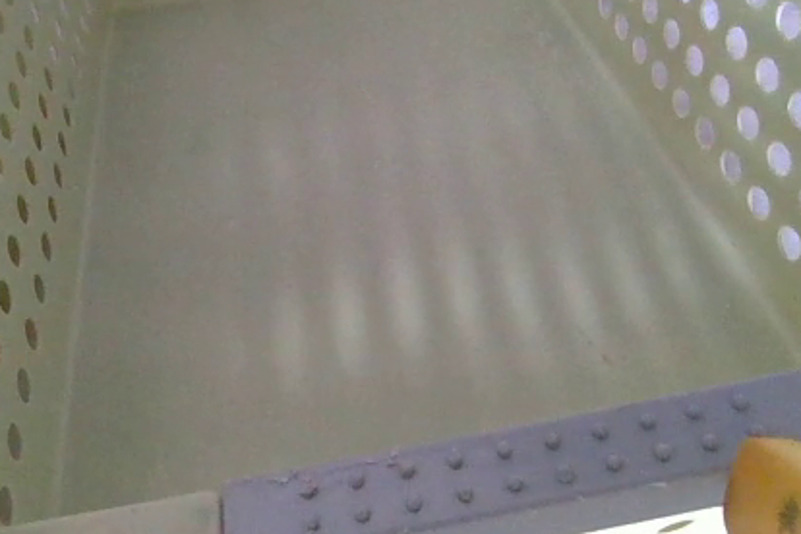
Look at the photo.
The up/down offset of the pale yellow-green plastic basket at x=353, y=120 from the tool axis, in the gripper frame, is 0.9 inches down.
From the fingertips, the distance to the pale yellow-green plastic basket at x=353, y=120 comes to 7.4 inches.
